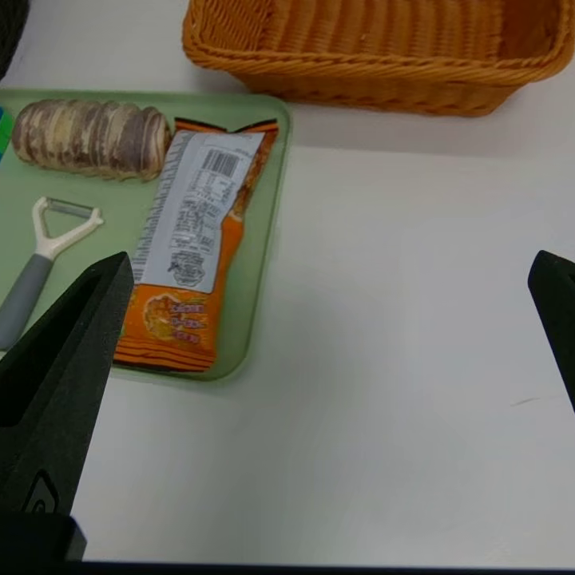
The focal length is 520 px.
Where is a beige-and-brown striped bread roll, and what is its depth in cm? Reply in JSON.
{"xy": [83, 136], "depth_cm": 44.3}
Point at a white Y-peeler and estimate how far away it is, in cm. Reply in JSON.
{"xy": [22, 294], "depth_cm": 42.4}
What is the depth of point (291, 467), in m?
0.36
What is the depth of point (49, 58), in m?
0.54
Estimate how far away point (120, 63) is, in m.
0.52
